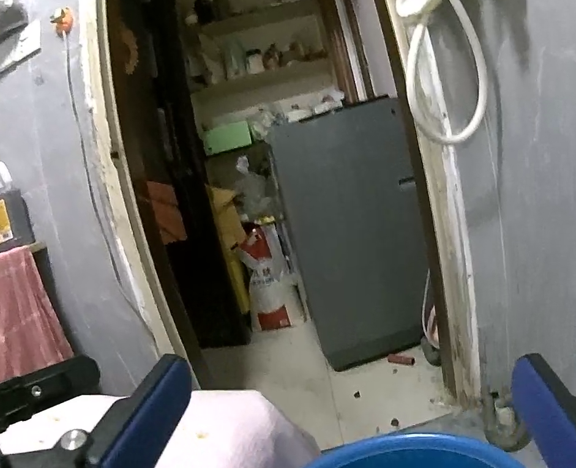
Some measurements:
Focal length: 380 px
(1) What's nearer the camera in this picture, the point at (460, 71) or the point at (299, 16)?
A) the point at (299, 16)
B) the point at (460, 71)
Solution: B
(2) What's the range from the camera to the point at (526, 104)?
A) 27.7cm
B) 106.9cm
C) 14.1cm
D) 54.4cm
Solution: D
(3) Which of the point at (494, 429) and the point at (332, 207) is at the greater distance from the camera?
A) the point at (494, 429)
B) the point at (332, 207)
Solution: B
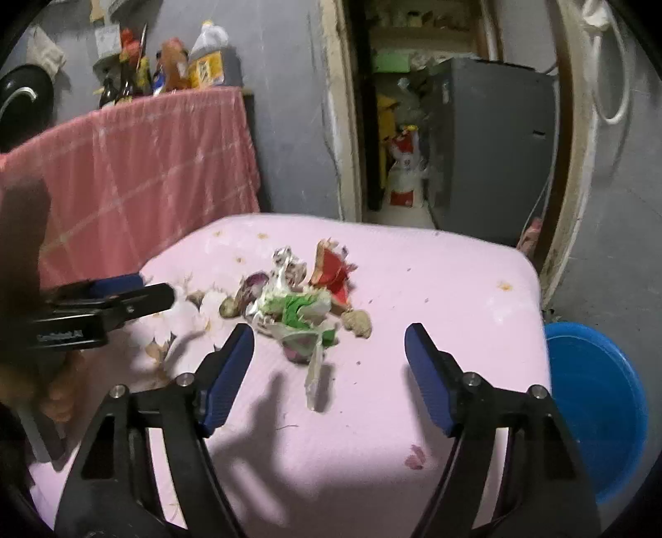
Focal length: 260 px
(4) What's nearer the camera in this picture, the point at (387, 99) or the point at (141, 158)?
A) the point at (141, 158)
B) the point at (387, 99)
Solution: A
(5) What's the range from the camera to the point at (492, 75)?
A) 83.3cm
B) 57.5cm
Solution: B
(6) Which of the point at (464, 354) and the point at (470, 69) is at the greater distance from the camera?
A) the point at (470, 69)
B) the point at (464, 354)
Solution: A
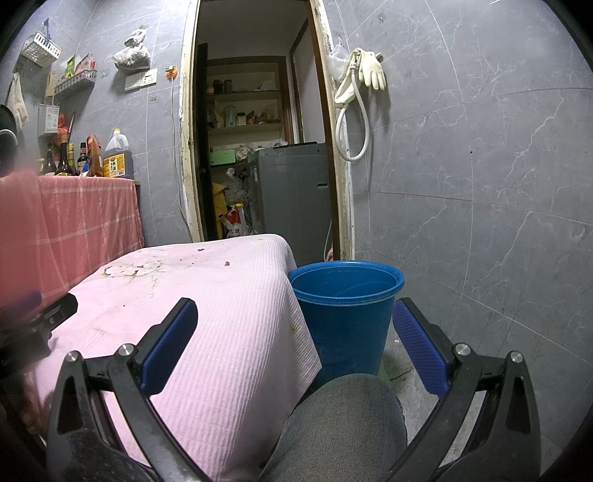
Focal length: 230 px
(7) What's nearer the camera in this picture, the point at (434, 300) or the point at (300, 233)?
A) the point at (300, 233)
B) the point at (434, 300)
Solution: B
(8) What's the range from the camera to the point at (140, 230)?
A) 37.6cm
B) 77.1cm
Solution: B
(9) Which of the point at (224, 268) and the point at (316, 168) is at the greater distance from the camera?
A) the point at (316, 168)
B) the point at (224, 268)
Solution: A
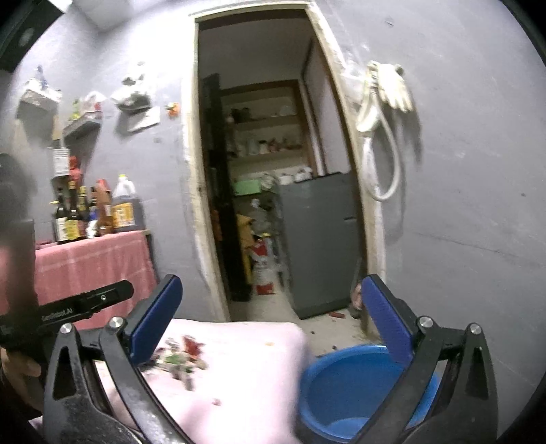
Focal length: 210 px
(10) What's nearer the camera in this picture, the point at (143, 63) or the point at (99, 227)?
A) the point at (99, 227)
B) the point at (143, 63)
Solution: A
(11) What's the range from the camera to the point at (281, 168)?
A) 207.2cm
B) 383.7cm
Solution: A
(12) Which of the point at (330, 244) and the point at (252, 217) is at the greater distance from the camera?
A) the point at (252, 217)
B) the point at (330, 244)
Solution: A
